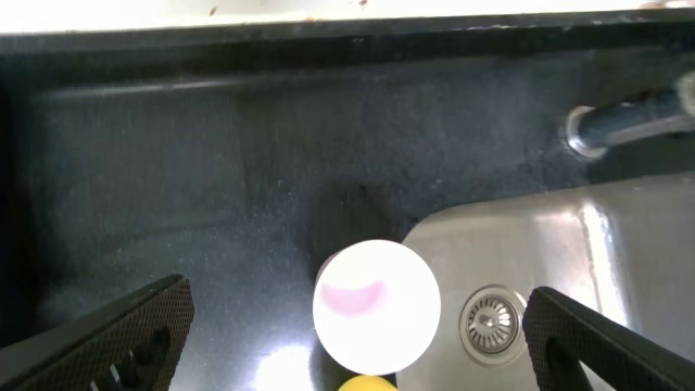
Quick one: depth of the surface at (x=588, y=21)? About 32.9cm
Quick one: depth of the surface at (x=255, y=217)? About 28.3cm
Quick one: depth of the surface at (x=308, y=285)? About 28.5cm
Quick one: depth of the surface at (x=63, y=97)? About 26.2cm
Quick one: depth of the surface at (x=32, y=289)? About 24.3cm
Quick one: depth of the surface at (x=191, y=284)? About 26.6cm
